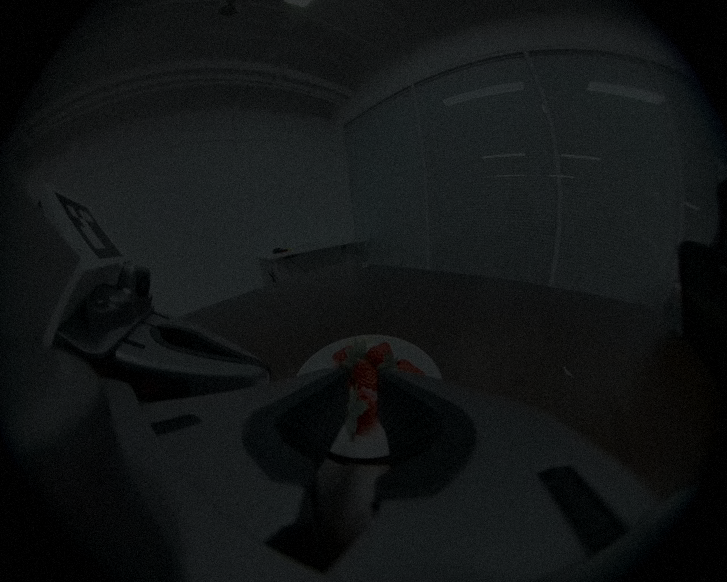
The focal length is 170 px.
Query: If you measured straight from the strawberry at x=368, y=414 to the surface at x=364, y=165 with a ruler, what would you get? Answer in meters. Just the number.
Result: 2.3
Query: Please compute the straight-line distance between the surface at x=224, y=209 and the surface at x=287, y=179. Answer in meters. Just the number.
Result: 0.8
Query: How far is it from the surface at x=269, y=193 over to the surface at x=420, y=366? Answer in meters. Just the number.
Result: 2.2
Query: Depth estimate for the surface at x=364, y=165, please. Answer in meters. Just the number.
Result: 1.8
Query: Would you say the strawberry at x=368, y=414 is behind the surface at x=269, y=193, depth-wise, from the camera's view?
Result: No.
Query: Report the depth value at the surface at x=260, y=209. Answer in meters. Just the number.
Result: 1.7
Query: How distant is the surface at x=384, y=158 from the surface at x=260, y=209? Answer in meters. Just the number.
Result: 1.5
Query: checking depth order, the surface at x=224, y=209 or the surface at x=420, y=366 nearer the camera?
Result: surface at x=420, y=366
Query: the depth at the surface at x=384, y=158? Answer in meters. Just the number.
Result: 1.6
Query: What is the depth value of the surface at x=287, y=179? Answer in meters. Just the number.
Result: 1.8
